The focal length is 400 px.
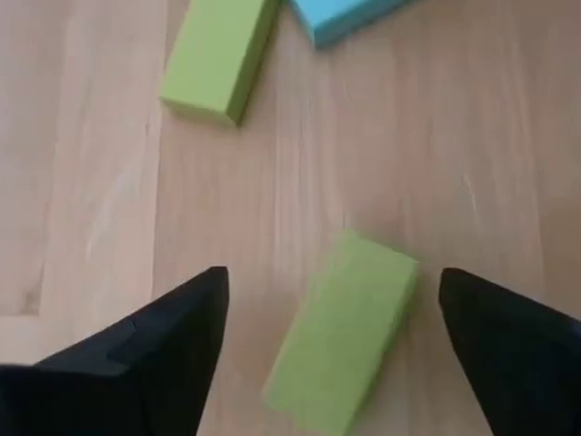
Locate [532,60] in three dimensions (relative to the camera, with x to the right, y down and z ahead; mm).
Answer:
(90, -58, 145)

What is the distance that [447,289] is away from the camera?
0.333 feet

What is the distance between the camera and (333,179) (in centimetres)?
14.8

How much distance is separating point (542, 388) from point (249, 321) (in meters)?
0.096

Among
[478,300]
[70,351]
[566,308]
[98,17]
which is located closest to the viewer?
[70,351]

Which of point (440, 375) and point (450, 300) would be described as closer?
point (450, 300)

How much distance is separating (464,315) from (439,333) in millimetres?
46

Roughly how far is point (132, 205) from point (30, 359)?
7.0 centimetres

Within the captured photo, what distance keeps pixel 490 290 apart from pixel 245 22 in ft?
0.407

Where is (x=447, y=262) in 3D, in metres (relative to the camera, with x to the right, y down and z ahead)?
(0.055, 0.015, 0.137)

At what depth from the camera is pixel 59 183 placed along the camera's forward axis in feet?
0.537

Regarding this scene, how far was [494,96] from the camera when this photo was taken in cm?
14.5

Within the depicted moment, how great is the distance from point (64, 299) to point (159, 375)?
4.34 inches

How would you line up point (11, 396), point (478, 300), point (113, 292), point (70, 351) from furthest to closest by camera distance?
point (113, 292) → point (478, 300) → point (70, 351) → point (11, 396)

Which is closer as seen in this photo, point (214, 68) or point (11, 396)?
point (11, 396)

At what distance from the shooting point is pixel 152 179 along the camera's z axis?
0.158m

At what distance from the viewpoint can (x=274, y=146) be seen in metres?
0.153

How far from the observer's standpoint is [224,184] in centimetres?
15.4

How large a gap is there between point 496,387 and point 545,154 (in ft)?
0.311

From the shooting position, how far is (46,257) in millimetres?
159

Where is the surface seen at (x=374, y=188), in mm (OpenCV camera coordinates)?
(31, -11, 145)

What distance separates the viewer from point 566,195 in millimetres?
135

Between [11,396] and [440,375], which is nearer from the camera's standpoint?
[11,396]
